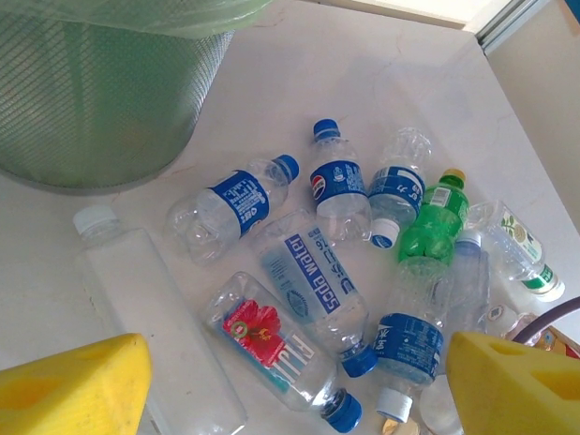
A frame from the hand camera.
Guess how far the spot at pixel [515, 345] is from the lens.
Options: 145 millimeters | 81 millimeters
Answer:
81 millimeters
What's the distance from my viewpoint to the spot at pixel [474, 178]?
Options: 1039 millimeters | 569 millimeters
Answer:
569 millimeters
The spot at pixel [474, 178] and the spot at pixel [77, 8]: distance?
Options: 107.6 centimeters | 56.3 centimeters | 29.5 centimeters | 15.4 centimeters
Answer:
56.3 centimeters
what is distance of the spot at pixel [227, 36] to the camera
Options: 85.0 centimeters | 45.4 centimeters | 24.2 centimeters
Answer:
24.2 centimeters
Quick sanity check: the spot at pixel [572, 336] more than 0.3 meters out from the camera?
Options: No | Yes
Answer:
Yes
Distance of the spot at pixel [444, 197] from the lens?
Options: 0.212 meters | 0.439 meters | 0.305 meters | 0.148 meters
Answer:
0.439 meters
